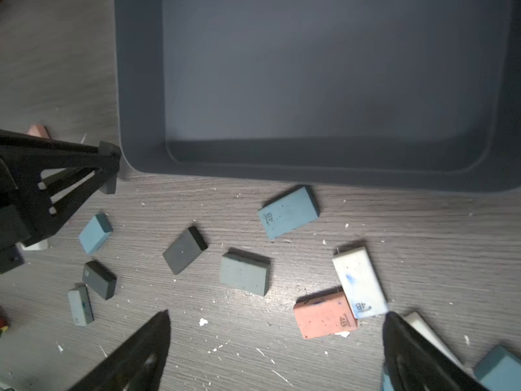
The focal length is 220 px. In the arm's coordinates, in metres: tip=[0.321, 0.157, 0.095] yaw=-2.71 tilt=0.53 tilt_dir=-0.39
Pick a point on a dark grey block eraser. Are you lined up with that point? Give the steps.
Dark grey block eraser: pixel (101, 280)
Going straight down, the gripper lands at: (321, 256)
Gap right in the image ≈ -0.259 m
Gap up in the image ≈ -0.058 m
Image right, in the arm's axes = (cos(yaw), sin(yaw)) = (cos(-2.71), sin(-2.71)) = (-0.908, -0.418)
Image up, in the arm's axes = (-sin(yaw), cos(yaw)) = (0.418, -0.908)
Move = gap right * image right + gap up * image up = -0.259 * (-0.908, -0.418) + (-0.058) * (0.418, -0.908) = (0.211, 0.161) m
Target = tip + move = (0.321, 0.157) + (0.211, 0.161) = (0.532, 0.318) m
Length of the move = sqrt(0.211^2 + 0.161^2) = 0.265 m
Lined up (within 0.02 m)? 0.265 >= 0.02, so no
